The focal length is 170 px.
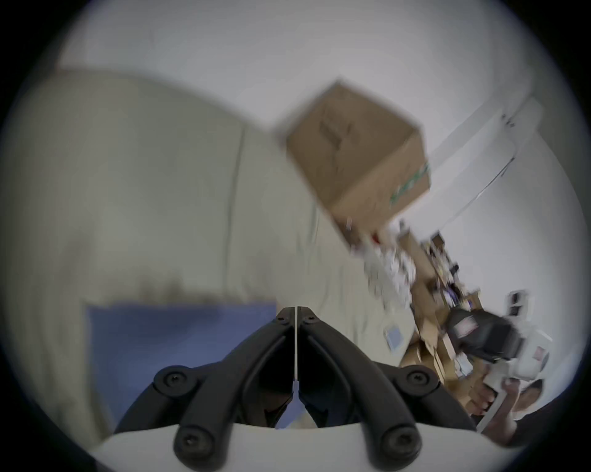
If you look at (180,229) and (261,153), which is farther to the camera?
(261,153)

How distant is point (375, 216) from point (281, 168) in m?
0.51

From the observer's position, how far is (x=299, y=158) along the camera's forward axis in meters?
0.88

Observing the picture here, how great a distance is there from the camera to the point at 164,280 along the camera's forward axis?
168 mm

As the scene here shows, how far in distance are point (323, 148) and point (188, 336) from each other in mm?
847

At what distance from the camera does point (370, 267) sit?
682 mm

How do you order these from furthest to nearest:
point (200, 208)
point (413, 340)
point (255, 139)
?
point (413, 340), point (255, 139), point (200, 208)

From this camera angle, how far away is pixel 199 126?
1.384 ft

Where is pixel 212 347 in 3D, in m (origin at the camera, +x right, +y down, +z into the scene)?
(-0.096, 0.127, 0.160)

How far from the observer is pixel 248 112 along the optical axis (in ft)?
2.44

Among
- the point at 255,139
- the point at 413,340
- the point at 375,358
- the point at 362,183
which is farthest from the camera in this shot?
the point at 413,340

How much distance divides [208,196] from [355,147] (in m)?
0.61

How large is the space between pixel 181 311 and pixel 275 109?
3.268ft

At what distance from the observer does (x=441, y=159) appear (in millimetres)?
1453

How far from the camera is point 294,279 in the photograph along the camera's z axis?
0.34 meters

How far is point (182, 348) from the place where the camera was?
0.14 meters

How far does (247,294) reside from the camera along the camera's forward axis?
246 mm

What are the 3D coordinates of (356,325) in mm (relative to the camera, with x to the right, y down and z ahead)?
(155, 225, 390)

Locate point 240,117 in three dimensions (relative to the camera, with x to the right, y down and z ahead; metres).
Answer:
(-0.289, -0.627, 0.754)

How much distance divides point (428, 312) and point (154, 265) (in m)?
1.62

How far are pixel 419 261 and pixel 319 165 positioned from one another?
126.7 centimetres

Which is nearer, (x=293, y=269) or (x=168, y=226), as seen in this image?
(x=168, y=226)

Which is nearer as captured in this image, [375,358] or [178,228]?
[178,228]
